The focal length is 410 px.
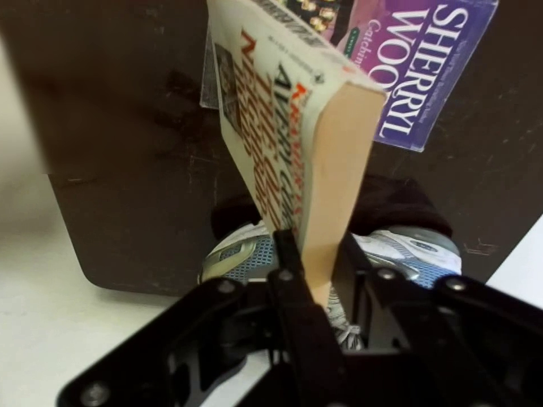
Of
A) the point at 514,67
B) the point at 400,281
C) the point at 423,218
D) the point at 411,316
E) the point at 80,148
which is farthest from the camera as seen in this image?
the point at 423,218

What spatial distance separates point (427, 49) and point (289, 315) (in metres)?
0.231

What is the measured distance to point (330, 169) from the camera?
128 millimetres

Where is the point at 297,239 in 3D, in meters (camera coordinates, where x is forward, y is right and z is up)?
(0.158, 0.010, -0.014)

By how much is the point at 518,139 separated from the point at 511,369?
11.66 inches

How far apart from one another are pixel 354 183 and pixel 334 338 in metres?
0.056

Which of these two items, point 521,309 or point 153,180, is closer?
point 521,309

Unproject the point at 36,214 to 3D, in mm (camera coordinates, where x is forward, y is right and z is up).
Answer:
(663, -391, -18)

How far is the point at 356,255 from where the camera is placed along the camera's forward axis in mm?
148

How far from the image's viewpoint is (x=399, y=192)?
40.7cm

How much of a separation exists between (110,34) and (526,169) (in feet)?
1.192

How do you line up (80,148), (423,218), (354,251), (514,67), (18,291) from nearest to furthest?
(354,251), (514,67), (80,148), (423,218), (18,291)

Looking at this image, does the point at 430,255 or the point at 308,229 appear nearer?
the point at 308,229

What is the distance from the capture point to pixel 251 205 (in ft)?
1.400

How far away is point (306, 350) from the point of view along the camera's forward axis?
0.290 ft

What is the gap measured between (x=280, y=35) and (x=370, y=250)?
0.296 m

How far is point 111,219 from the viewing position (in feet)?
1.443

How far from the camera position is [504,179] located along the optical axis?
15.30 inches

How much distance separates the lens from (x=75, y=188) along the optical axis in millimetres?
409

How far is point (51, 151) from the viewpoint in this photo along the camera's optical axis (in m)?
0.377

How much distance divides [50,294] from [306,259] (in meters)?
0.549

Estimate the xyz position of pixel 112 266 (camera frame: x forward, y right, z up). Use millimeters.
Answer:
(499, -196, -78)

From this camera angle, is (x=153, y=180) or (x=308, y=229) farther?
(x=153, y=180)
